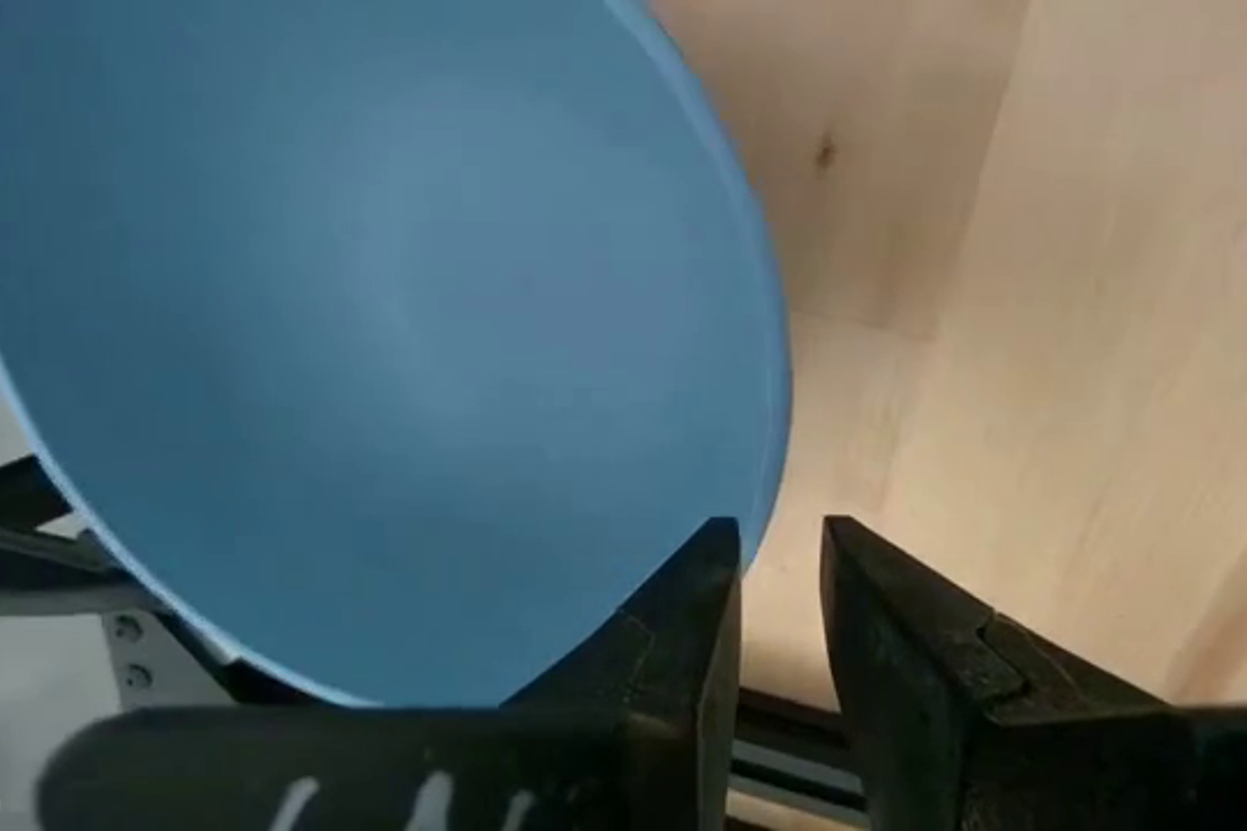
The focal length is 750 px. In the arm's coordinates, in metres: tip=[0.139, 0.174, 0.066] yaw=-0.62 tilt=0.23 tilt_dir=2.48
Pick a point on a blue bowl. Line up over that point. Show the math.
Blue bowl: pixel (375, 324)
Spot straight below the gripper: (841, 401)
Offset right in the picture: about -0.113 m
Offset up in the picture: about 0.017 m
Picture right, in the arm's axes = (cos(yaw), sin(yaw)) = (cos(-0.62), sin(-0.62)) = (0.814, -0.581)
Picture up, in the arm's axes = (-sin(yaw), cos(yaw)) = (0.581, 0.814)
Move = offset right * picture right + offset up * picture up = -0.113 * (0.814, -0.581) + 0.017 * (0.581, 0.814) = (-0.082, 0.079) m
Target = tip + move = (0.139, 0.174) + (-0.082, 0.079) = (0.057, 0.253) m
Distance to move = sqrt((-0.082)^2 + 0.079^2) = 0.114 m
Lined up before moving (within 0.02 m)? 0.114 >= 0.02, so no
